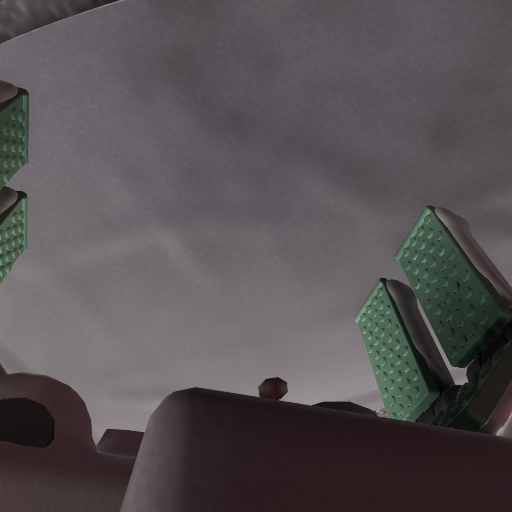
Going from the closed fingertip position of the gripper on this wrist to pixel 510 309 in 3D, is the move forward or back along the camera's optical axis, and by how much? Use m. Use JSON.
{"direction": "back", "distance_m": 0.031}

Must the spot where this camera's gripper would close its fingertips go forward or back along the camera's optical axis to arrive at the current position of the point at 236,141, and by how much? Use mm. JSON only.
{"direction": "forward", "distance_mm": 35}

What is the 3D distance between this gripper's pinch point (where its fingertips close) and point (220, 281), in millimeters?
84

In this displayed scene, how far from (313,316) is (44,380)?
0.192 meters

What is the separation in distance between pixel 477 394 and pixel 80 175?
161 mm

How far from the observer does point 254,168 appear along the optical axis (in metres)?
0.179

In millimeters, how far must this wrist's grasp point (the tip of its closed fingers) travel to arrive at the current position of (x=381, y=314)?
59

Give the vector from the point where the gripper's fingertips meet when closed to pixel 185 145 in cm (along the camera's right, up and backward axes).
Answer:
(-1.8, 3.4, -3.7)

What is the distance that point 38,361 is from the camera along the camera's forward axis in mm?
250

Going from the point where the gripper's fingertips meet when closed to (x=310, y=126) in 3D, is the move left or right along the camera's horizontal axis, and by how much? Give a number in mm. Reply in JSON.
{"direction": "right", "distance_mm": 31}

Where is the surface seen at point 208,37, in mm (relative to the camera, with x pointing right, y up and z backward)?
(-16, 74, -149)

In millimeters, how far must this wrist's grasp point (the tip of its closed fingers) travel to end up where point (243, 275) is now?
82

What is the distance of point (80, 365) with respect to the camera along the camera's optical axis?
253mm

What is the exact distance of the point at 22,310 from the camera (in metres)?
0.225

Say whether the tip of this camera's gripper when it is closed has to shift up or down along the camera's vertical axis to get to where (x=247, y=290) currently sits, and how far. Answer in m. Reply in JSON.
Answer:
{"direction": "down", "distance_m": 0.027}

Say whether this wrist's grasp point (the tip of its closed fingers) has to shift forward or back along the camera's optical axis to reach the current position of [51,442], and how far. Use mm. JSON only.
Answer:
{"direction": "back", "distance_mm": 90}

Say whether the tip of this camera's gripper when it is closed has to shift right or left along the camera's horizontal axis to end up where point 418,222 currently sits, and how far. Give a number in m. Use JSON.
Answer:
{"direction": "right", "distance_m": 0.059}

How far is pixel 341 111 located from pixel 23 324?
0.190 m

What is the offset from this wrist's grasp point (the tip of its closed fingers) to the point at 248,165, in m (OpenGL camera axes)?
(0.007, 0.027, -0.043)

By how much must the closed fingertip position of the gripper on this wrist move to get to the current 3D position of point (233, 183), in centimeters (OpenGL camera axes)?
(0.1, 2.1, -4.8)
